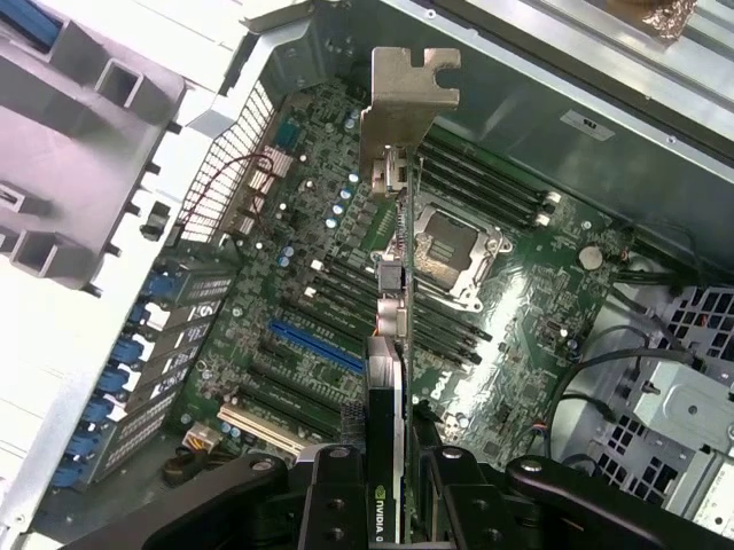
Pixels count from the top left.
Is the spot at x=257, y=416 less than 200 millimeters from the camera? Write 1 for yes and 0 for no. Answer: 0
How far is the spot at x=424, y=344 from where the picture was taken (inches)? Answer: 14.7 inches
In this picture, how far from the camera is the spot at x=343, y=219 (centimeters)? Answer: 37.2 centimeters
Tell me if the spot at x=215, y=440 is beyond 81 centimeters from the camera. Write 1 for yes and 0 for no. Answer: 0
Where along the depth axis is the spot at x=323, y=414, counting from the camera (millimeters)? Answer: 375 millimeters
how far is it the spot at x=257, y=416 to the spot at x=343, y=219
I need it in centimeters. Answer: 17.9 centimeters
